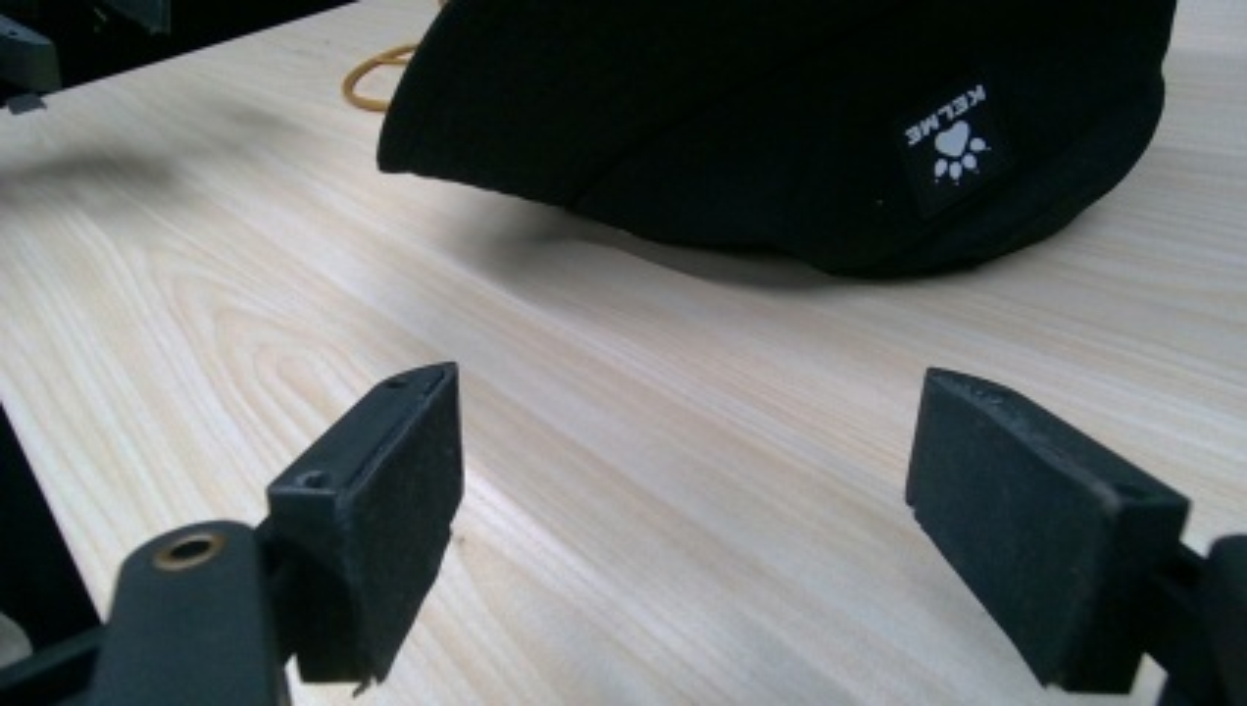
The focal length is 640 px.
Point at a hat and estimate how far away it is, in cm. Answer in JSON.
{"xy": [707, 119], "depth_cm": 19.7}
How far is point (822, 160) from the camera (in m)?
0.190
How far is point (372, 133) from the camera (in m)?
0.362
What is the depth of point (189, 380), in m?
0.215
